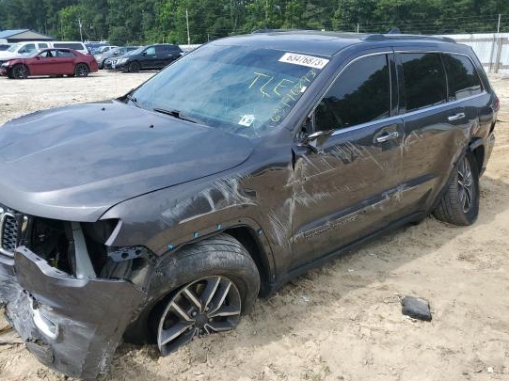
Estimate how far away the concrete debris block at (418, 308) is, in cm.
354.3
